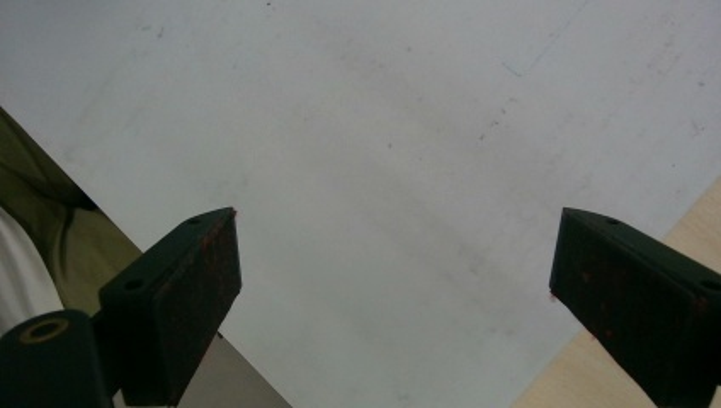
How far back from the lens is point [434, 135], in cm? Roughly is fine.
Depth: 24 centimetres.

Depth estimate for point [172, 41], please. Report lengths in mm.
Close to 276 millimetres.

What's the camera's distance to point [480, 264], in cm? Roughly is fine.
23 centimetres from the camera.

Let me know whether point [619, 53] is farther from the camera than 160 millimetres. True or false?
true

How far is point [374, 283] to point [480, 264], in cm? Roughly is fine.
I'd say 7 centimetres.

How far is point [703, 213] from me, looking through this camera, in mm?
Depth: 219 millimetres.

